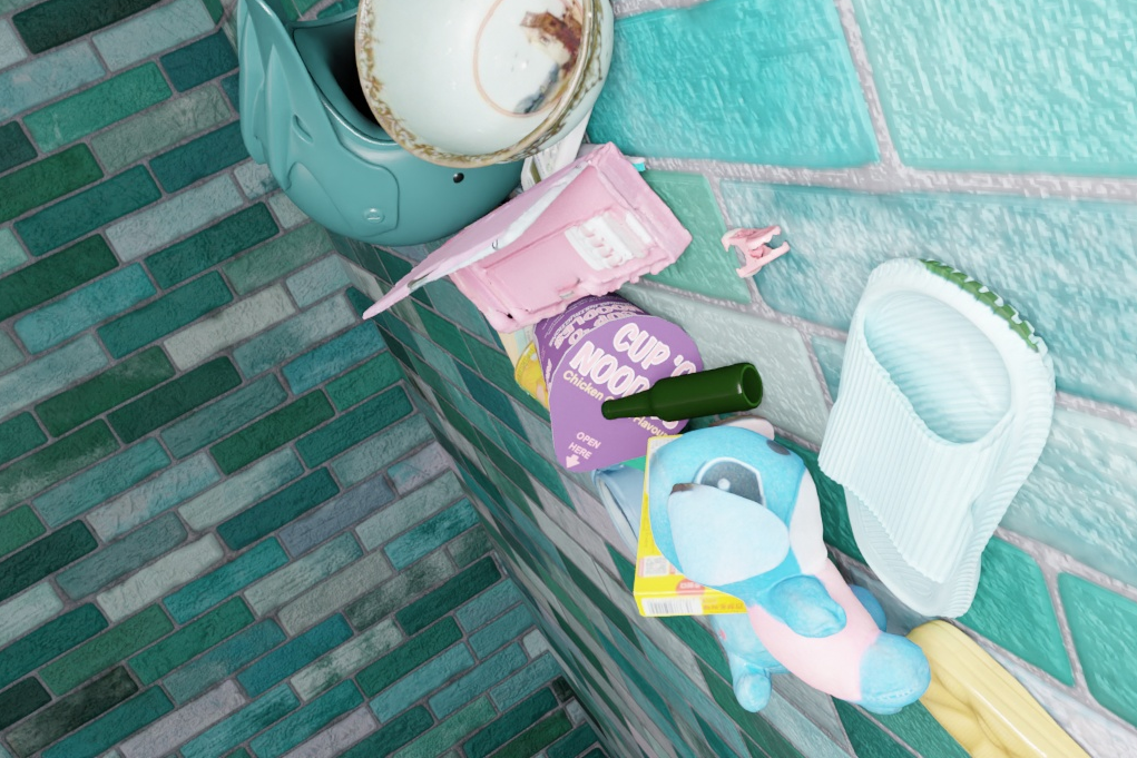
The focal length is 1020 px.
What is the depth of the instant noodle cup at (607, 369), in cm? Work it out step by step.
Opposite edges: (610, 293), (610, 467)
Actual size ≈ 13.8 cm
Apparent size = 467 - 293 = 174 px
Depth = focal length · actual size / apparent size = 1020 · 13.8 / 174 = 80.9 cm
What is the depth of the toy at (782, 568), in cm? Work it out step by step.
Opposite edges: (699, 428), (880, 714)
Actual size ≈ 20.4 cm
Apparent size = √((880 - 699)² + (714 - 428)²) = 338 px
Depth = focal length · actual size / apparent size = 1020 · 20.4 / 338 = 61.6 cm
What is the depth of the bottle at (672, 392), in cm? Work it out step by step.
Opposite edges: (602, 414), (762, 382)
Actual size ≈ 11.4 cm
Apparent size = √((762 - 602)² + (414 - 382)²) = 163 px
Depth = focal length · actual size / apparent size = 1020 · 11.4 / 163 = 71.3 cm
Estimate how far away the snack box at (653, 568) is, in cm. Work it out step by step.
Opposite edges: (649, 438), (715, 615)
Actual size ≈ 13.3 cm
Apparent size = √((715 - 649)² + (615 - 438)²) = 189 px
Depth = focal length · actual size / apparent size = 1020 · 13.3 / 189 = 71.8 cm
